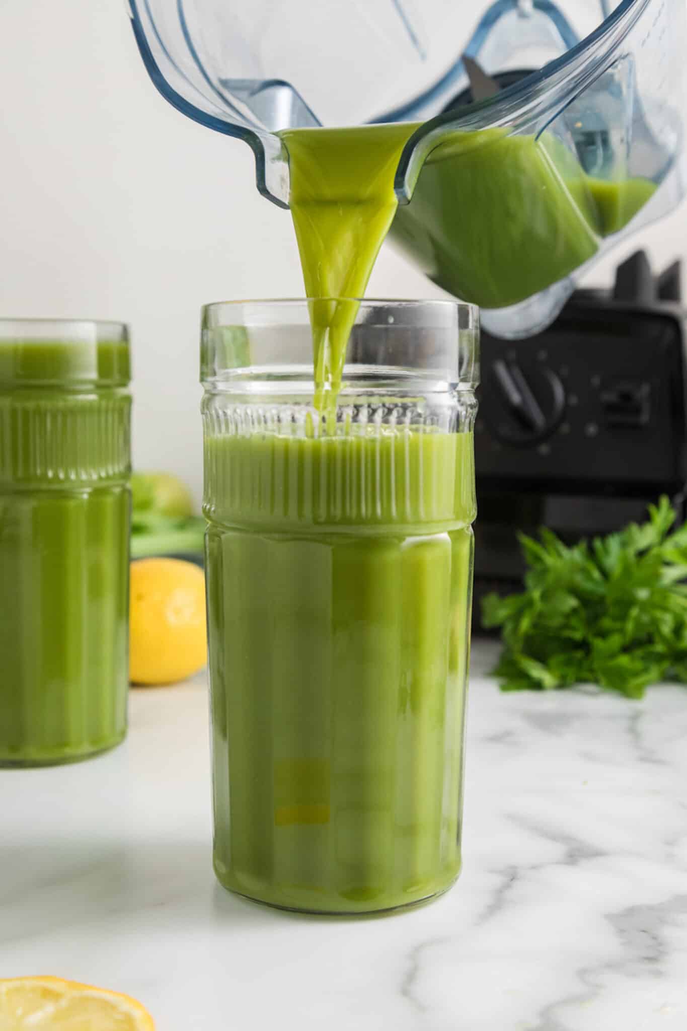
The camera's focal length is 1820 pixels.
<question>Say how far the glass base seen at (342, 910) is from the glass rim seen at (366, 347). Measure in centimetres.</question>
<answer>~15.2 centimeters</answer>
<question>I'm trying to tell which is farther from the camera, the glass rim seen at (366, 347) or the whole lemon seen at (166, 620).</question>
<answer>the whole lemon</answer>
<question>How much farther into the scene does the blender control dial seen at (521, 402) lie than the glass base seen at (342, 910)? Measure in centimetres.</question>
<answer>~29.7 centimeters</answer>
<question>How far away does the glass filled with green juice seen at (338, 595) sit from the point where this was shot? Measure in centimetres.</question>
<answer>~48.3 centimeters</answer>
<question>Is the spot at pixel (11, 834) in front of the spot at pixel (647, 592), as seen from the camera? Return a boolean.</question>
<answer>true</answer>
